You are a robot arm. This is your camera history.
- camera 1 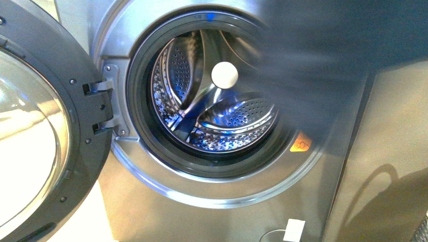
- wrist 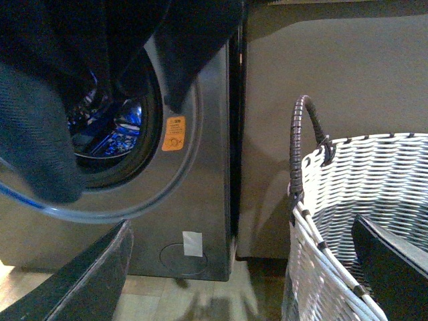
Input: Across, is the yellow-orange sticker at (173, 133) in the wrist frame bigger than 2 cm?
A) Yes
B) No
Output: A) Yes
